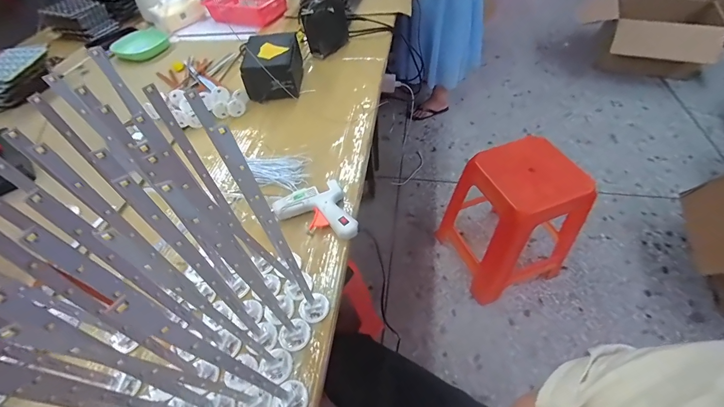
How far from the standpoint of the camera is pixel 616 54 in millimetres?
2030

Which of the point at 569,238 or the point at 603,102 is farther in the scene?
the point at 603,102

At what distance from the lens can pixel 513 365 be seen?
1.08 m

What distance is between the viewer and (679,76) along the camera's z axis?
2.04 metres

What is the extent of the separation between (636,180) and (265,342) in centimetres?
185.7

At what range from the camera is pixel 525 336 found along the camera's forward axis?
3.726 feet

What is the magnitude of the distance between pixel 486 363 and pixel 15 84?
1.52 meters

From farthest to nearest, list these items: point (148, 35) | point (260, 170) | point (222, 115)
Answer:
1. point (148, 35)
2. point (222, 115)
3. point (260, 170)

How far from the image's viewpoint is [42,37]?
110.9 centimetres

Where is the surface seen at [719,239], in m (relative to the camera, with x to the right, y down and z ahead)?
(1.224, 0.122, 1.116)

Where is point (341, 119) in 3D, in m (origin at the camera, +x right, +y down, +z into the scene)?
(-0.045, -0.189, 0.737)

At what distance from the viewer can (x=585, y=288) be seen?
4.074 feet

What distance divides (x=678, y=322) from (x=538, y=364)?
1.734ft

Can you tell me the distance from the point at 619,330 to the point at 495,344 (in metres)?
0.44

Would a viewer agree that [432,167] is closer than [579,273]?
No

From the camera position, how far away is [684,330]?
1.12 m

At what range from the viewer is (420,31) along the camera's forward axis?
5.266 ft

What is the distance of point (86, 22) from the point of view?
105.5cm

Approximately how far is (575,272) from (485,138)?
87.3 centimetres

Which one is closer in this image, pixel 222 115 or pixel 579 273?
pixel 222 115

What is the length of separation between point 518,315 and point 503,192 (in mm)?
525

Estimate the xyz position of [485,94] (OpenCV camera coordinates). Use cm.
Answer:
(80.0, -70.3, 210.6)

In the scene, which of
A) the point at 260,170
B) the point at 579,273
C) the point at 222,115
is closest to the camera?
the point at 260,170
